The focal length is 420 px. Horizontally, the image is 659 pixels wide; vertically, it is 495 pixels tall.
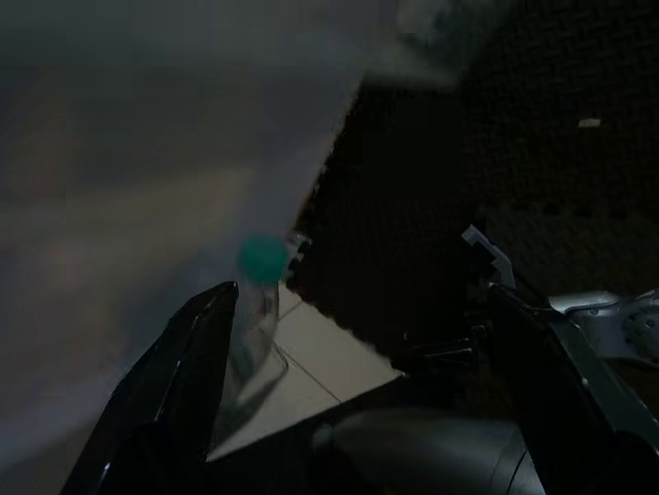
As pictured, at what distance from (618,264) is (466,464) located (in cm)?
63.7

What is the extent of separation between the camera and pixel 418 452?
1.311 feet

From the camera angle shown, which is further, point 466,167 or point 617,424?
point 466,167

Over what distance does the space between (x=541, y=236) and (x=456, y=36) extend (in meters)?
0.441

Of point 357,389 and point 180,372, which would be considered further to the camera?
point 357,389

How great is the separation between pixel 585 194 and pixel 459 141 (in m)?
0.267

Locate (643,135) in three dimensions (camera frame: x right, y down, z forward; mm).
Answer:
(568, -195, 792)

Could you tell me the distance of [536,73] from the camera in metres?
0.821

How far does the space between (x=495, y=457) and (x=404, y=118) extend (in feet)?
2.349

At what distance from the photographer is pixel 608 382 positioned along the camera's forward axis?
7.0 cm

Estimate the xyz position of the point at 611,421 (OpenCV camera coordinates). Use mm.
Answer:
(43, 29, 67)

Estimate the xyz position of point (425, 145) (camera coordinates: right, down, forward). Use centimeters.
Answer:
(18.3, -20.2, 90.3)

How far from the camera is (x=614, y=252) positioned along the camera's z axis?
81.4 cm

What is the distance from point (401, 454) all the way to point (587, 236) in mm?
630

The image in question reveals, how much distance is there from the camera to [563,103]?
32.16 inches

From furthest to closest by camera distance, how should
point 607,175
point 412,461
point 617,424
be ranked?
point 607,175 → point 412,461 → point 617,424

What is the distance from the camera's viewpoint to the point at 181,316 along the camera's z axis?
92mm

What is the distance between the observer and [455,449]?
1.233 ft

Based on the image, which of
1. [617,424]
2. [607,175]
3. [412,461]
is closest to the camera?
[617,424]

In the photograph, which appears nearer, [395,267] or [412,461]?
[412,461]

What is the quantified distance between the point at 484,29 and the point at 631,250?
518mm

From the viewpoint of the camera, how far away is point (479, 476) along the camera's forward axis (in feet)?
1.148

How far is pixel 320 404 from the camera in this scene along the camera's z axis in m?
0.866
